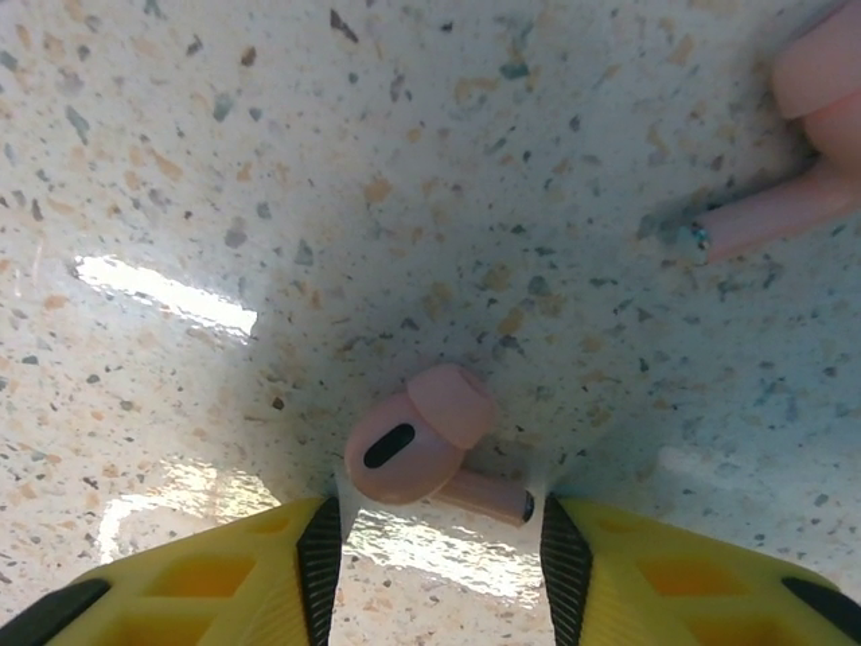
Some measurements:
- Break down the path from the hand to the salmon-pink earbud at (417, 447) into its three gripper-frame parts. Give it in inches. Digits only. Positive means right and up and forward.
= -0.1, +0.9, -0.3
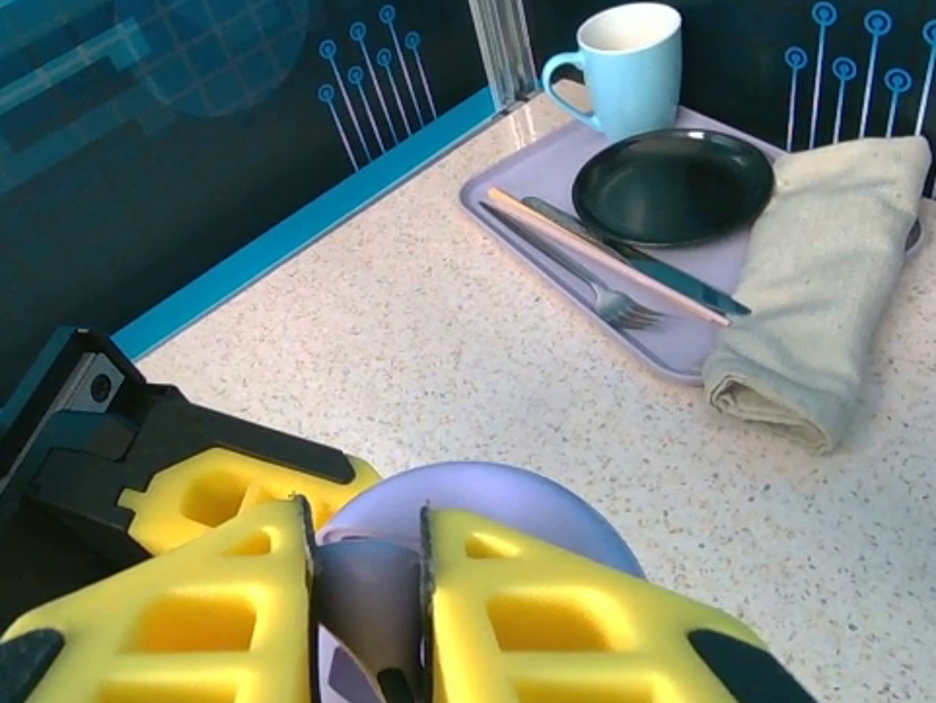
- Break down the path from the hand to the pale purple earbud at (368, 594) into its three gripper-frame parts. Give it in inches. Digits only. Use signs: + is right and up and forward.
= +0.0, -0.1, -0.2
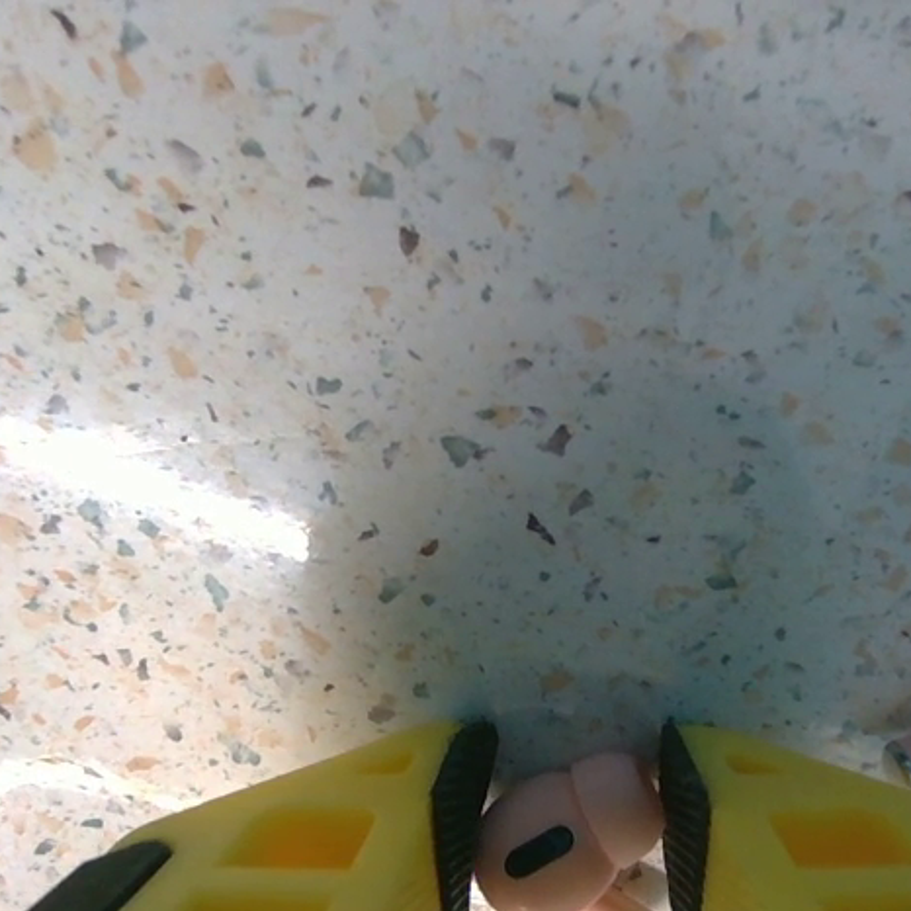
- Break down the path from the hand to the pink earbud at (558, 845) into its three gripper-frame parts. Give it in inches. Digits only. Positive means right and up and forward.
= +0.0, -0.1, -0.4
